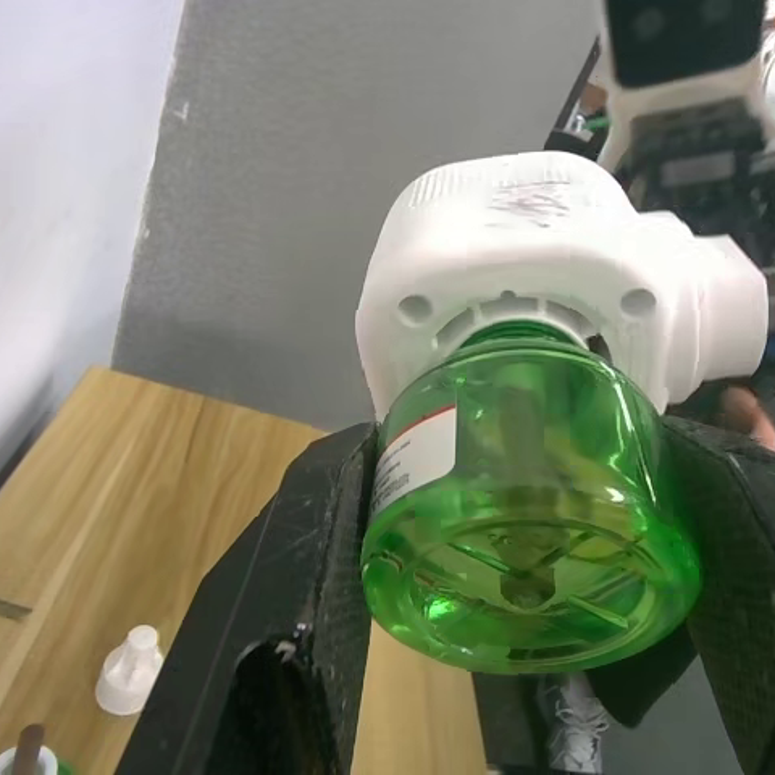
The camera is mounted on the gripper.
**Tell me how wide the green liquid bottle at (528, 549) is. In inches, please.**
1.5 in

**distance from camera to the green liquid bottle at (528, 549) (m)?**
0.072 m

